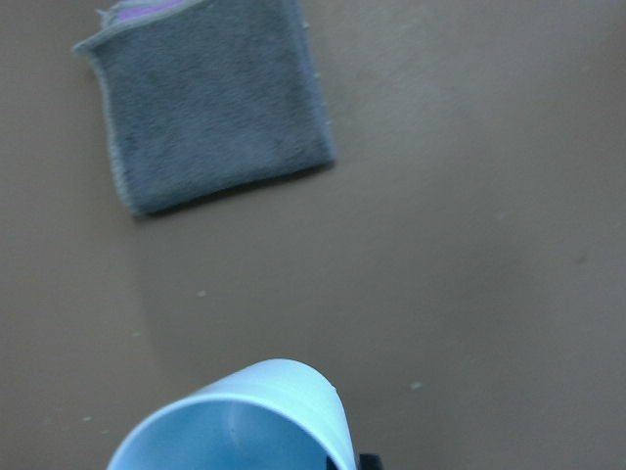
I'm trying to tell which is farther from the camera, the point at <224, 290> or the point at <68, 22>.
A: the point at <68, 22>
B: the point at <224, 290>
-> A
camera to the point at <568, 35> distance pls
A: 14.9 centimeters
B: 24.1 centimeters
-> B
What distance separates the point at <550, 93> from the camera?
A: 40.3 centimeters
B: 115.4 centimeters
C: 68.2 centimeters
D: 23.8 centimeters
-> D
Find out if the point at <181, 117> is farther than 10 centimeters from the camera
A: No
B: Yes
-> B
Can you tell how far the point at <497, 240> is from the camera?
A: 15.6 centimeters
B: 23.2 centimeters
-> B
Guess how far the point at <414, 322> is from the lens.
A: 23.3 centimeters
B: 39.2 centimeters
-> A
